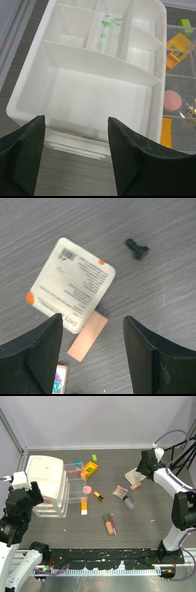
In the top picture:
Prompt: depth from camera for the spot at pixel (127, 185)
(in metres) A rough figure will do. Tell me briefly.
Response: The depth of the spot at pixel (127, 185) is 0.09 m.

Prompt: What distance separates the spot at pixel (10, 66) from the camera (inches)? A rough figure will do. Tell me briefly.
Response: The spot at pixel (10, 66) appears at a camera distance of 19 in.

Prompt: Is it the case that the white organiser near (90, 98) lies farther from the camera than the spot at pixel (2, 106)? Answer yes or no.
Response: no

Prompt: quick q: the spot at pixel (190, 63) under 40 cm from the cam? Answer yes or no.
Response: no

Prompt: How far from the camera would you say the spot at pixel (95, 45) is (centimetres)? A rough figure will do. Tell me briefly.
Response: From the lens, the spot at pixel (95, 45) is about 27 cm away.

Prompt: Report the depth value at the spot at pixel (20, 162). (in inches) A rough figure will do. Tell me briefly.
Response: Seen from the camera, the spot at pixel (20, 162) lies at a depth of 3 in.

